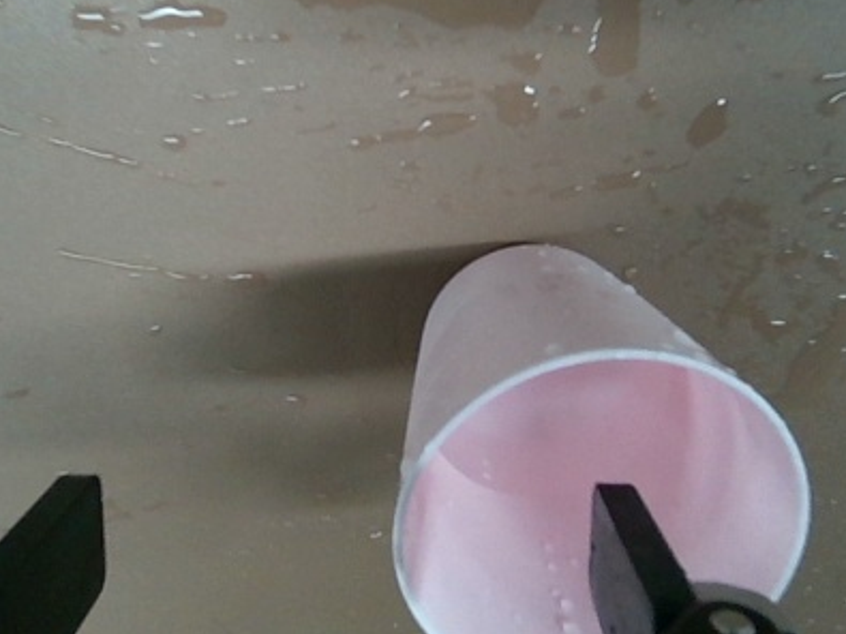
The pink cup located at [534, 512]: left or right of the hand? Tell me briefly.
The lateral correction needed for the pink cup located at [534, 512] is to the right.
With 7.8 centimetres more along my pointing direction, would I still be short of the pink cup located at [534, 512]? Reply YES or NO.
NO.
